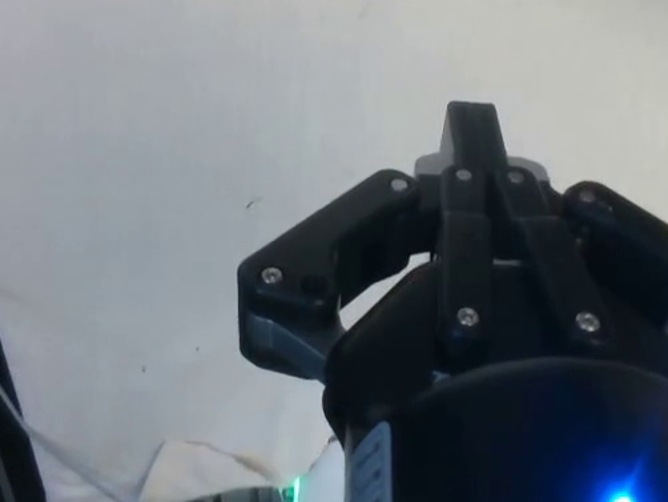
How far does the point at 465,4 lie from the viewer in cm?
53.0

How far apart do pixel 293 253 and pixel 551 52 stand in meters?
0.440

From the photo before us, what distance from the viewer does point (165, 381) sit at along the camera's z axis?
765mm

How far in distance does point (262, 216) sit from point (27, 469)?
423mm

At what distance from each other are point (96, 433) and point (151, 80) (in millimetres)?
400

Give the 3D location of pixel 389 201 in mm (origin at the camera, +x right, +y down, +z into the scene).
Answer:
(12, -10, 172)

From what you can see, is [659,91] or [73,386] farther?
[73,386]

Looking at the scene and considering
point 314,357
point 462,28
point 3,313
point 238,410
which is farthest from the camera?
point 238,410

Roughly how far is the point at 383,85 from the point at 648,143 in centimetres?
20.0

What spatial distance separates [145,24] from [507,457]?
0.502m

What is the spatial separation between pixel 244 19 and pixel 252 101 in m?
0.060

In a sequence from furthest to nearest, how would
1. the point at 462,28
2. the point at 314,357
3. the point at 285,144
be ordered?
the point at 285,144 → the point at 462,28 → the point at 314,357

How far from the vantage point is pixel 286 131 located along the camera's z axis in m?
0.595

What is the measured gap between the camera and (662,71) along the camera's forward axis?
0.554m

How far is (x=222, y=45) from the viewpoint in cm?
55.8

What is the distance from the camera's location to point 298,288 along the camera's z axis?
152mm

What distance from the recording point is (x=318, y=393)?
2.487ft

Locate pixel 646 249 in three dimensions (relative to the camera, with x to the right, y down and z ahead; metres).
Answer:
(0.064, 0.000, 0.165)

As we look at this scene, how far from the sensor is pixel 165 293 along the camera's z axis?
699mm

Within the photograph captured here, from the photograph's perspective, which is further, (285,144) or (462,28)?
(285,144)

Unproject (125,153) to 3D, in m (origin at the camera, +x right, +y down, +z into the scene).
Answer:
(-0.156, -0.073, 0.615)

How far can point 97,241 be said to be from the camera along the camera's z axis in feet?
2.191
